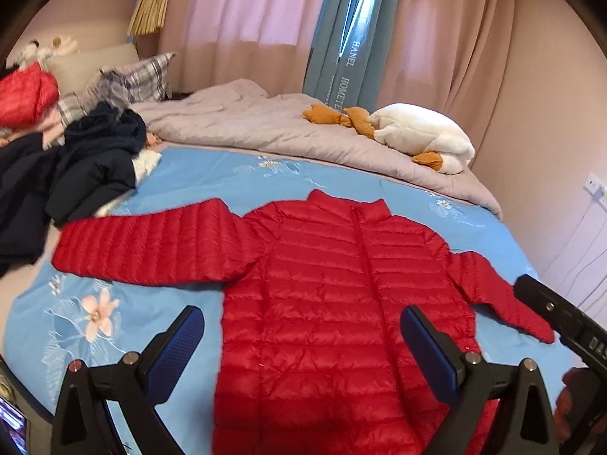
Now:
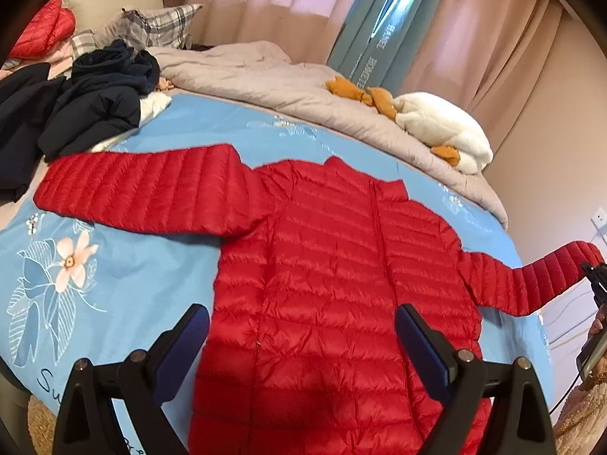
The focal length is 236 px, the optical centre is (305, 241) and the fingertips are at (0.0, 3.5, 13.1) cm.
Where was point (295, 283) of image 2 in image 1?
[287, 313]
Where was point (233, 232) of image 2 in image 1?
[231, 276]
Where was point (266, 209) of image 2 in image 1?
[257, 252]
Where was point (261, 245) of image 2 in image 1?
[256, 284]
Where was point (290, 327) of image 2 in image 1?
[286, 349]
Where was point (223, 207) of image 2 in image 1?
[220, 257]
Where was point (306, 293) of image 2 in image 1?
[297, 320]
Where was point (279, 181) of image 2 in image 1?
[266, 224]
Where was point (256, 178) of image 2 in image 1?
[246, 225]
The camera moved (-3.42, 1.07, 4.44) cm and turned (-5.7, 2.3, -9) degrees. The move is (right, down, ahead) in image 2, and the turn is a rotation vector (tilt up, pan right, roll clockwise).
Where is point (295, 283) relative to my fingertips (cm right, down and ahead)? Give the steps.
In image 1: (287, 313)
Lens distortion: small
Without the rotation = (287, 313) rotated by (5.7, -2.3, 9) degrees = (269, 284)
Shift in x = 269 - 295 = -26 px
Pixels from centre = 269 - 305 = -36 px
Depth = (focal length * move right - pixels from centre * move ahead) / shift = (236 * (-3.42) - (-36) * 4.44) / (-26) = (-807.12 - (-159.84)) / (-26) = -647.28 / (-26) = 24.9 cm
Right of the camera = (x - centre x) * depth / focal length = (295 - 305) * 24.9 / 236 = -1.1 cm
Down from the camera = (y - centre y) * depth / focal length = (283 - 241) * 24.9 / 236 = 4.4 cm
Offset = (right, down, depth) - fingertips = (-1.1, 4.4, 24.9) - (0.0, 3.5, 13.1) = (-1.1, 0.9, 11.8) cm
Would closing now pinch that exact spot? no
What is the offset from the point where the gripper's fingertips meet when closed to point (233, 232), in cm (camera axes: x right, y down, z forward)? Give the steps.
In image 1: (231, 276)
Lens distortion: too large to triangulate
Depth by eye ≈ 26.0 cm
Right of the camera ≈ -8.1 cm
Down from the camera ≈ -1.0 cm
Offset = (right, down, depth) - fingertips = (-8.1, -1.0, 26.0) - (0.0, 3.5, 13.1) = (-8.1, -4.5, 12.9) cm
Would closing now pinch that exact spot? no
